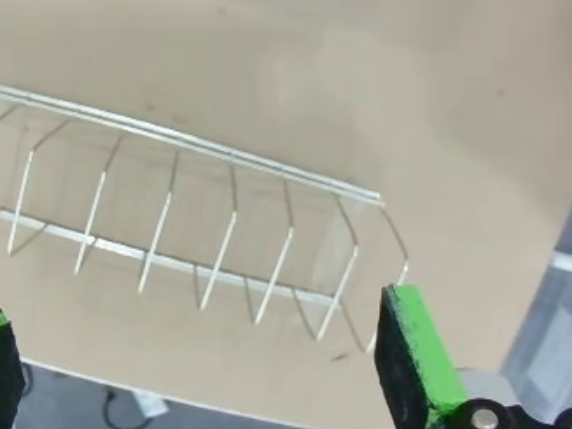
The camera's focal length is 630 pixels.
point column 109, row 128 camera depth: 42.0 centimetres
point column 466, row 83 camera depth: 44.0 centimetres
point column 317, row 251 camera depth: 46.7 centimetres
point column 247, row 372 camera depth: 49.4 centimetres
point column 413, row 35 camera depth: 42.5 centimetres
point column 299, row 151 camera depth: 44.2 centimetres
